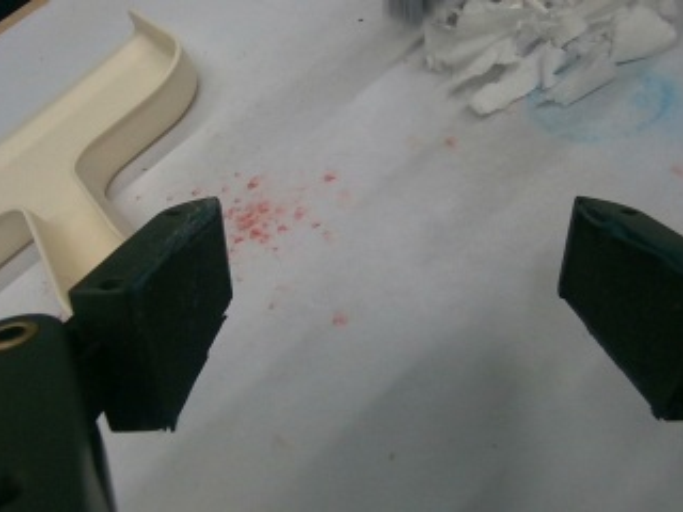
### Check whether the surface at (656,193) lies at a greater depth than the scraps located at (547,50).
No.

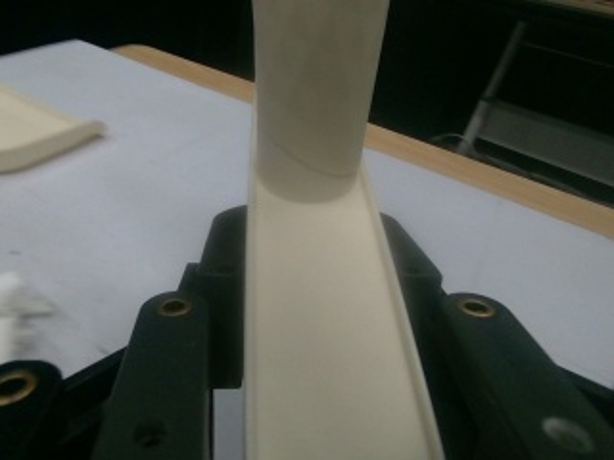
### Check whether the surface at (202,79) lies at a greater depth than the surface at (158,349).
Yes.

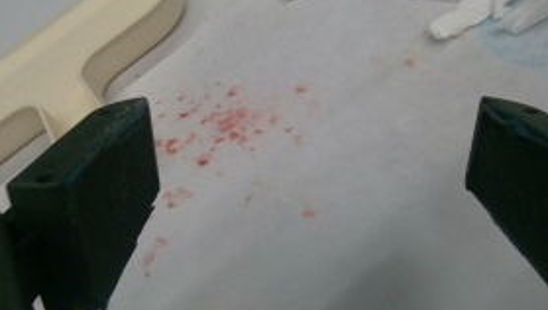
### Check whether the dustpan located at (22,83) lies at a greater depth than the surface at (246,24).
Yes.

